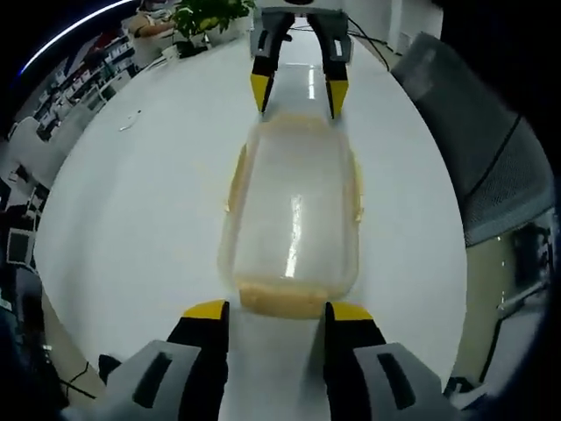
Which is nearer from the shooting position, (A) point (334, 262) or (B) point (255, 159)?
(A) point (334, 262)

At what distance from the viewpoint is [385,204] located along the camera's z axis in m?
0.156

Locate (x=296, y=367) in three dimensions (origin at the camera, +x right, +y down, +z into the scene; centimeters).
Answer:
(1.4, 11.7, 11.0)

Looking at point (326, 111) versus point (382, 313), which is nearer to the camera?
point (382, 313)

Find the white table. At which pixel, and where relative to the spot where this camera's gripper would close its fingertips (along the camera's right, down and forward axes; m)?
[140,202], offset (-0.167, -0.069, 0.059)

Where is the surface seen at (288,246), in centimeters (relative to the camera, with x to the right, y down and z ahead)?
(0.8, 2.3, 14.9)

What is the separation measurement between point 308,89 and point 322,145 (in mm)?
136

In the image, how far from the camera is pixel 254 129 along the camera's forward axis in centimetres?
20.7

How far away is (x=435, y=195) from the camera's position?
0.509ft

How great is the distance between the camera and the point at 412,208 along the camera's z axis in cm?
15.2

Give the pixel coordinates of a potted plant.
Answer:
(206, 17)

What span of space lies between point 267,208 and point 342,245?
0.071 m

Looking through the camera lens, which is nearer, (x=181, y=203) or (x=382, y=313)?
(x=382, y=313)

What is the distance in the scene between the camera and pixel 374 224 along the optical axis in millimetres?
150

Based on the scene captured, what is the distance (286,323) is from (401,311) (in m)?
0.100

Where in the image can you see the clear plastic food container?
(294, 210)

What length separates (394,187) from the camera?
0.533 ft

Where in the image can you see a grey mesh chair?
(491, 149)

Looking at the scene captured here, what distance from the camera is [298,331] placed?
122 millimetres

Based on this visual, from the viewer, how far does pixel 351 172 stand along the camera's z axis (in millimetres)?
172

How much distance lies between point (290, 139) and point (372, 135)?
0.103 meters
